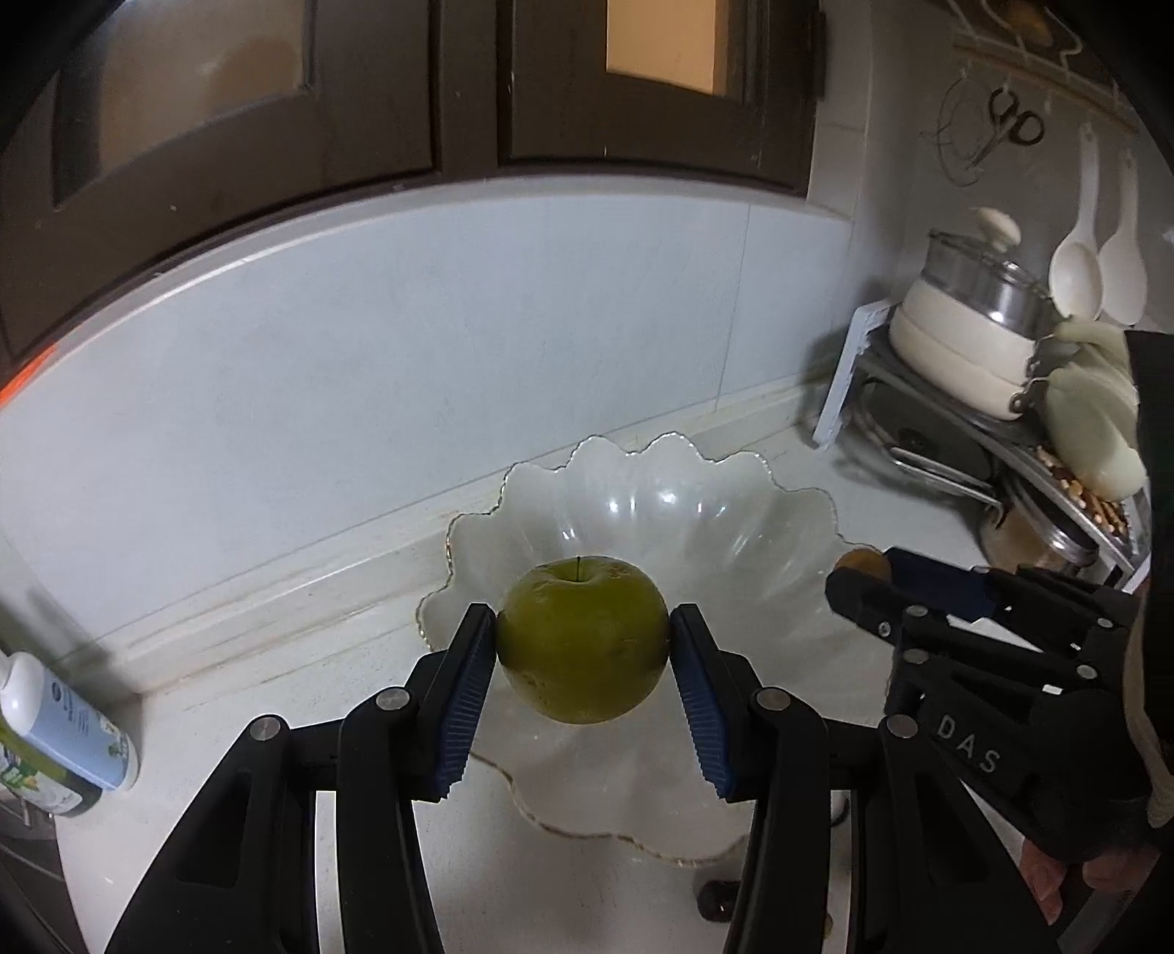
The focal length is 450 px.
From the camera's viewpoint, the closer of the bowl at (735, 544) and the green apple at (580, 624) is the green apple.
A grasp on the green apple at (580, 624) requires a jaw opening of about 4.4 cm.
